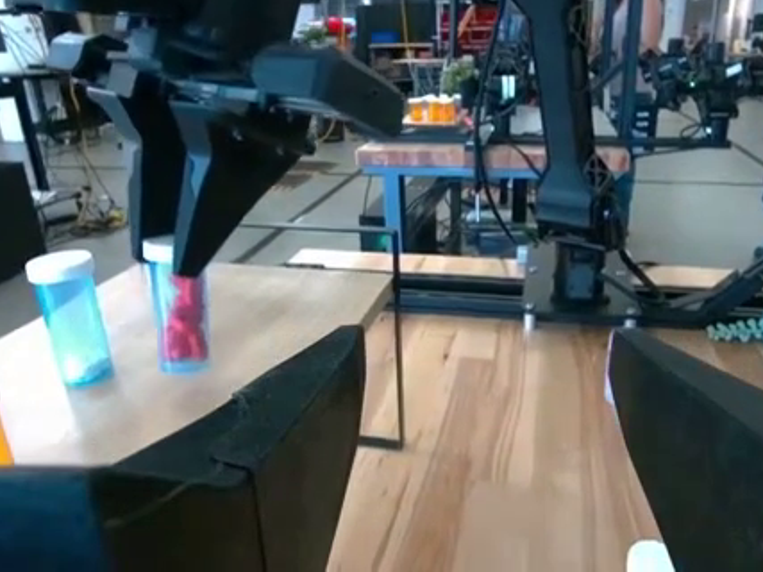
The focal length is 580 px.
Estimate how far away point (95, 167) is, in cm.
437.3
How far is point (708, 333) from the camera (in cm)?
61.5
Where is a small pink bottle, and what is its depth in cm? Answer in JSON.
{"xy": [179, 311], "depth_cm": 26.9}
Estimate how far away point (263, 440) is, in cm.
6.4
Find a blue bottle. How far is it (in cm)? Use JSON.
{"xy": [68, 315], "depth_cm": 27.4}
